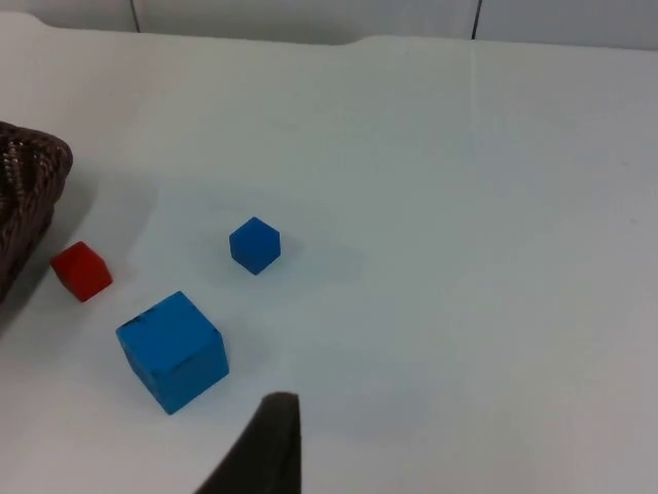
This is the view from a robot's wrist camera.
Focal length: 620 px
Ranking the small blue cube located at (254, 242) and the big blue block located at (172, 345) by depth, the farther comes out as the small blue cube.
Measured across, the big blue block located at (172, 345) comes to 6.2 centimeters.
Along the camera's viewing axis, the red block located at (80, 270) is 46.4 centimeters out.
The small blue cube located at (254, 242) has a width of 4.0 centimeters.
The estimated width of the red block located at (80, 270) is 3.4 centimeters.
